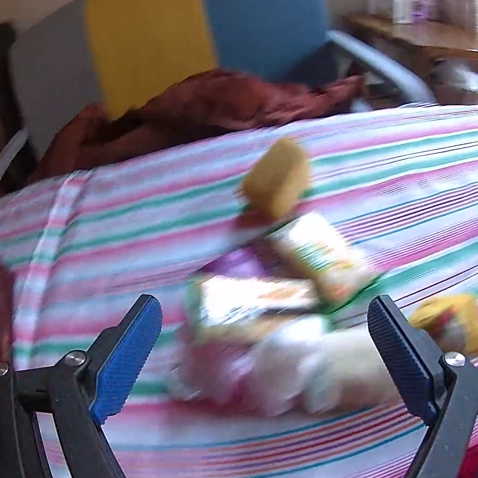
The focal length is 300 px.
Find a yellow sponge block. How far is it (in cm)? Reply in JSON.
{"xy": [276, 187], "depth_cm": 28.3}
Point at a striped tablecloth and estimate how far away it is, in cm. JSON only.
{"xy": [439, 187], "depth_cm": 30.7}
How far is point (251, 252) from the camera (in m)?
0.28
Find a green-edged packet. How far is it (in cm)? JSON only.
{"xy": [319, 259], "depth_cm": 24.5}
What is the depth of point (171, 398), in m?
0.19
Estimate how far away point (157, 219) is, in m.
0.33
